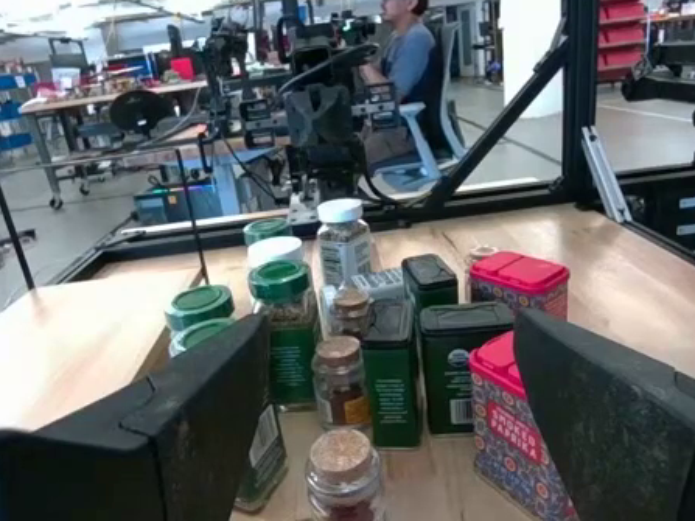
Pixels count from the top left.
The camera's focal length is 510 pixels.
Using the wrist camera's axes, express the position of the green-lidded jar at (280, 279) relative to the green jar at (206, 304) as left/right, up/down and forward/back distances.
4.4 centimeters right, then 1.4 centimeters up, then 3.0 centimeters forward

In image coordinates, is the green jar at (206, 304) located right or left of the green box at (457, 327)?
left

